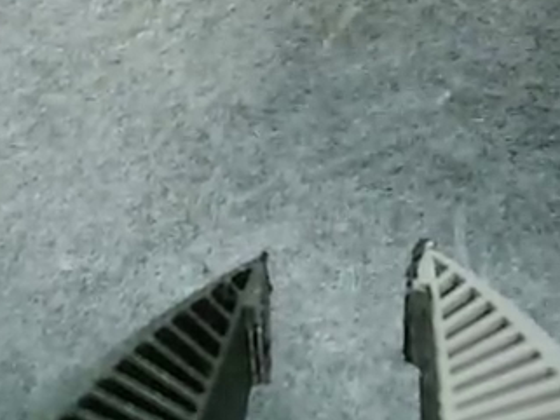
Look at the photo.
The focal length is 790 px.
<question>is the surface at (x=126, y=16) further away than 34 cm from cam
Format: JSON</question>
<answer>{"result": false}</answer>
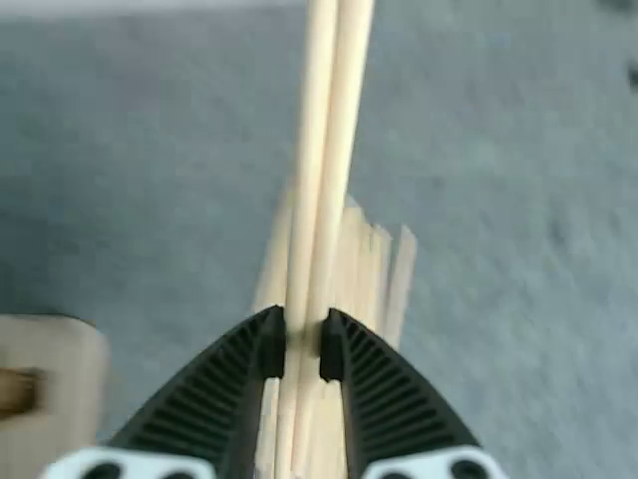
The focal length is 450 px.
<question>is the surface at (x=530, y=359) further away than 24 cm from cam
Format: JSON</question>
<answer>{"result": true}</answer>
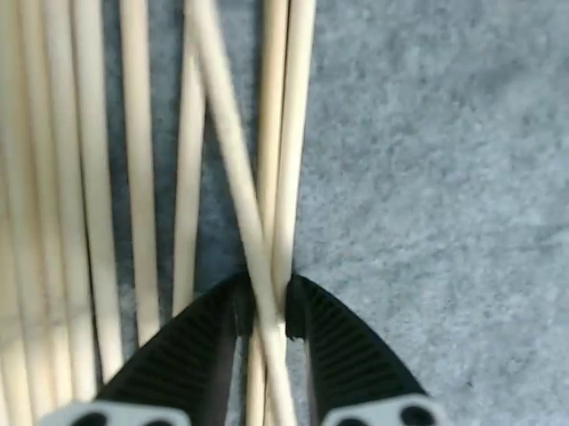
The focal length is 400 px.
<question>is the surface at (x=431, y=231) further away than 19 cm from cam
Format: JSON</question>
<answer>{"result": false}</answer>
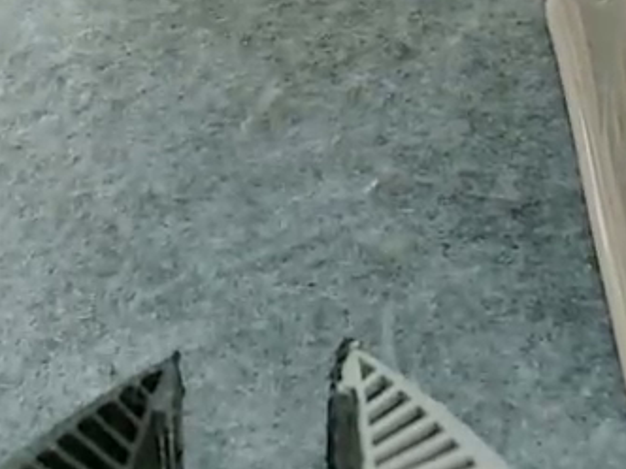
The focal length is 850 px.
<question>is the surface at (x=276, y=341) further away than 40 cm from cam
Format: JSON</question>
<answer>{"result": false}</answer>
